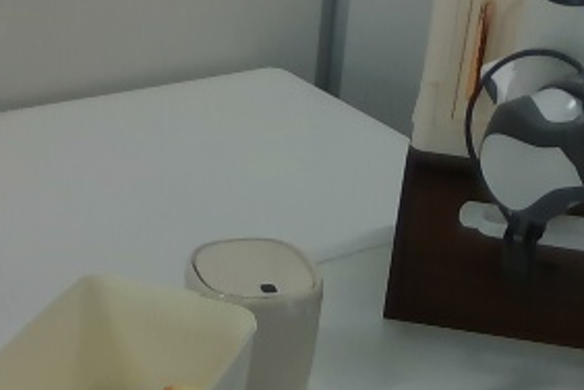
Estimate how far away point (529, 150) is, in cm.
96.6
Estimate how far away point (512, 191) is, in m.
1.00
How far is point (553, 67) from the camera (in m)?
1.04
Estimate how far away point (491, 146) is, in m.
1.00
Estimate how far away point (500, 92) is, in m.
1.15
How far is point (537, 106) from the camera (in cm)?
98.2
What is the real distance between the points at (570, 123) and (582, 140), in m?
0.02
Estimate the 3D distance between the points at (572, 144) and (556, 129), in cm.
2.1
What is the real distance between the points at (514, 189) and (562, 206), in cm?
3.9
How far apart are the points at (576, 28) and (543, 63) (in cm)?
4.6
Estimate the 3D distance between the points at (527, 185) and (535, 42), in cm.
13.7
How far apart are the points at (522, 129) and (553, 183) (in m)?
0.05
